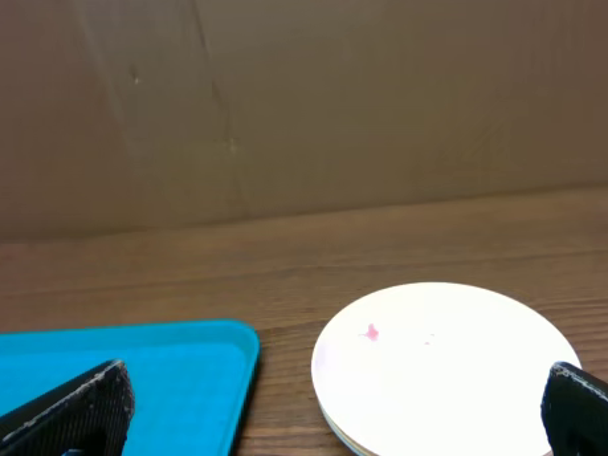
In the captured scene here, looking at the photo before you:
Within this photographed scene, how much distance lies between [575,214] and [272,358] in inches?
15.82

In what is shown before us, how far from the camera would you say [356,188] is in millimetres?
608

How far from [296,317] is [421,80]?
0.328 meters

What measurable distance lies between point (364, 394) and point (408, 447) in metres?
0.050

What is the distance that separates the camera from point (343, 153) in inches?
23.07

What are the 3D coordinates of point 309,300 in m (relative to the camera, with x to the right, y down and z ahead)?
(0.006, 0.074, 0.444)

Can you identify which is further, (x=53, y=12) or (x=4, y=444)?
(x=53, y=12)

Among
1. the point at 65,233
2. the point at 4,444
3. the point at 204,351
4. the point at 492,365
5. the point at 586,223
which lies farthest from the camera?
the point at 65,233

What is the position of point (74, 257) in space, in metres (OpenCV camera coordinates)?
(-0.327, 0.043, 0.639)

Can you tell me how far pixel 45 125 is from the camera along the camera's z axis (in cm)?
63.0

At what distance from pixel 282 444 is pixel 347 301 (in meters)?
0.165

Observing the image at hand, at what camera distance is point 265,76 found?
1.812 feet

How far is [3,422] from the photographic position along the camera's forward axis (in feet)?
0.226

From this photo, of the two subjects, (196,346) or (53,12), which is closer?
(196,346)

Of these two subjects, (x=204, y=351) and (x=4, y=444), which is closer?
(x=4, y=444)

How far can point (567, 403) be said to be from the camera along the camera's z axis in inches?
3.20

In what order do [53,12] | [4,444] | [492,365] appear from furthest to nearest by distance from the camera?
[53,12] → [492,365] → [4,444]

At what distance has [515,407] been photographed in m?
0.266

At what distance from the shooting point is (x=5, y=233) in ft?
2.424

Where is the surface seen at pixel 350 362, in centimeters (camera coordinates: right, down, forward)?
(3.6, 10.2, 32.4)

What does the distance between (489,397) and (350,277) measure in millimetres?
210

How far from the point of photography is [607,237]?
1.455ft

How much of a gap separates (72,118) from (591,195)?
0.714 metres
